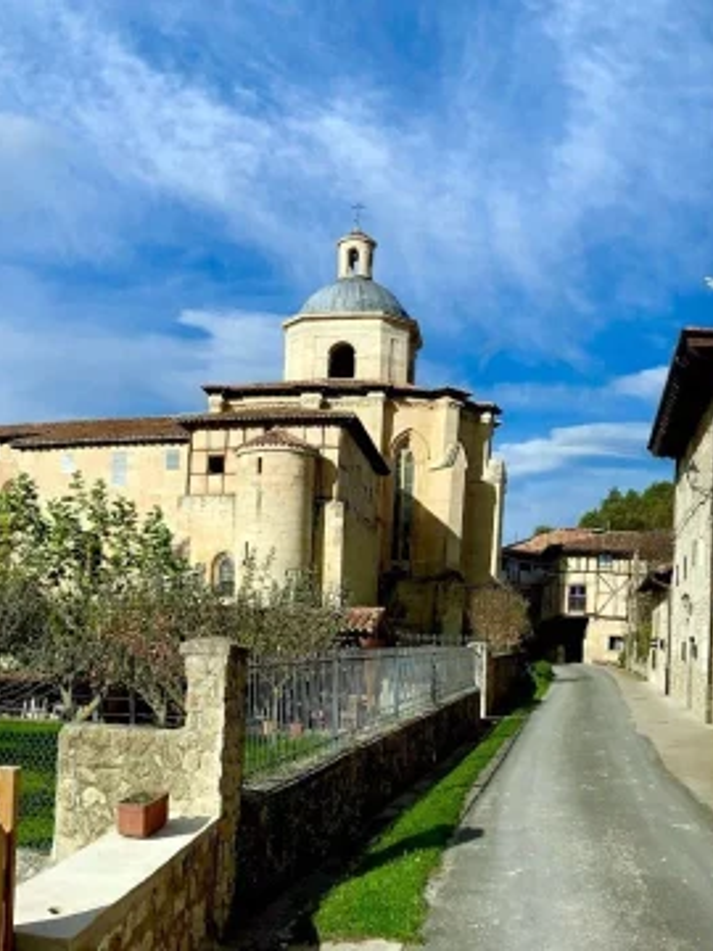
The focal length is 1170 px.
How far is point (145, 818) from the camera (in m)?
6.461
